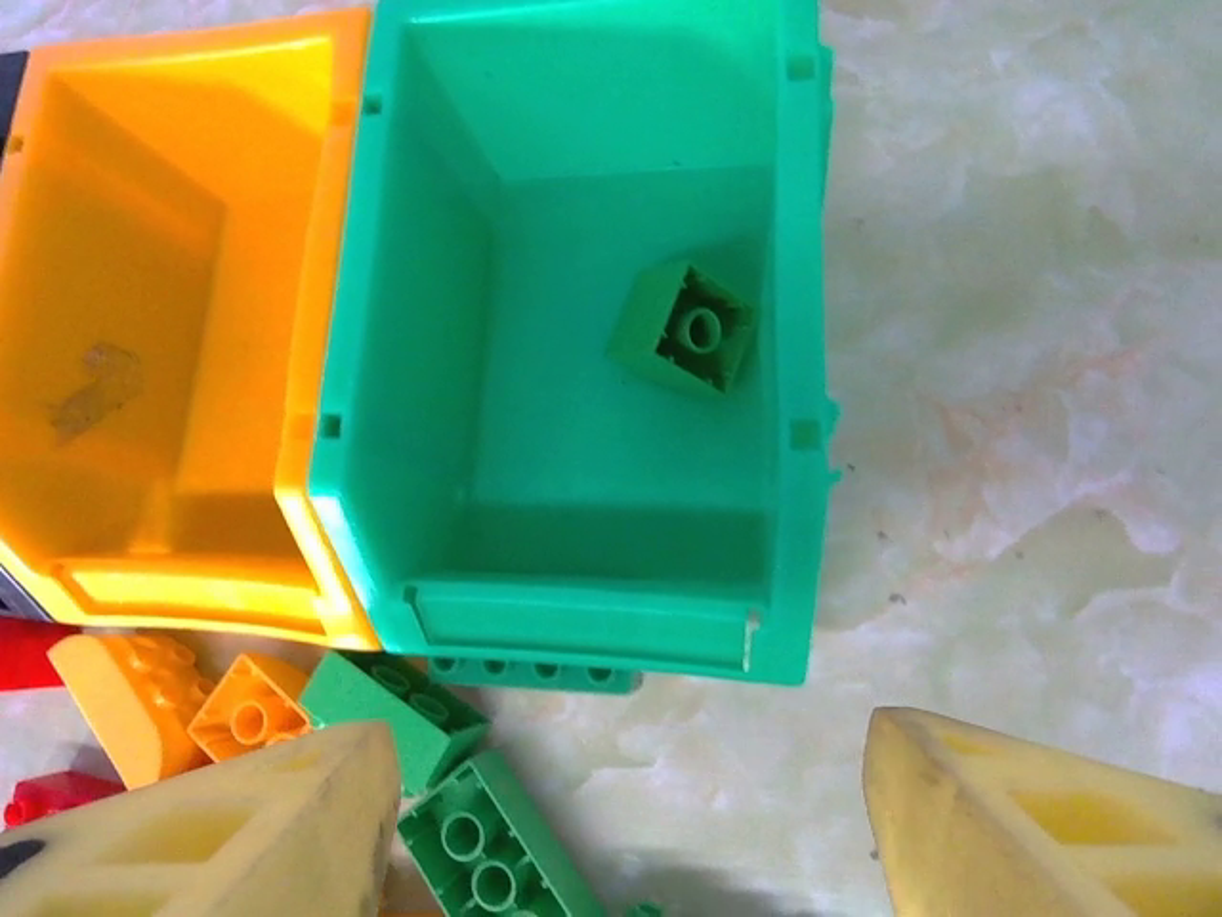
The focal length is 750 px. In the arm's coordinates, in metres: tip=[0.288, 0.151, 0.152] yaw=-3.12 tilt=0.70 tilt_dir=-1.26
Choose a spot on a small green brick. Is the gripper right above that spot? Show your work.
Small green brick: pixel (440, 726)
Spot straight below the gripper: (728, 688)
Error right in the picture ≈ -0.086 m
Error up in the picture ≈ -0.010 m
Picture right, in the arm's axes = (cos(yaw), sin(yaw)) = (cos(-3.12), sin(-3.12)) = (-1.000, -0.022)
Picture up, in the arm's axes = (-sin(yaw), cos(yaw)) = (0.022, -1.000)
Move = error right * picture right + error up * picture up = -0.086 * (-1.000, -0.022) + (-0.010) * (0.022, -1.000) = (0.086, 0.012) m
Target = tip + move = (0.288, 0.151) + (0.086, 0.012) = (0.374, 0.163) m
Length of the move = sqrt(0.086^2 + 0.012^2) = 0.087 m
Lined up (within 0.02 m)? 0.087 >= 0.02, so no
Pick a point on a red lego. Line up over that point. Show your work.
Red lego: pixel (48, 793)
Spot straight below the gripper: (728, 688)
Error right in the picture ≈ -0.233 m
Error up in the picture ≈ -0.033 m
Picture right, in the arm's axes = (cos(yaw), sin(yaw)) = (cos(-3.12), sin(-3.12)) = (-1.000, -0.022)
Picture up, in the arm's axes = (-sin(yaw), cos(yaw)) = (0.022, -1.000)
Move = error right * picture right + error up * picture up = -0.233 * (-1.000, -0.022) + (-0.033) * (0.022, -1.000) = (0.232, 0.038) m
Target = tip + move = (0.288, 0.151) + (0.232, 0.038) = (0.520, 0.189) m
Length of the move = sqrt(0.232^2 + 0.038^2) = 0.235 m
Lined up before the move (within 0.02 m)? 0.235 >= 0.02, so no
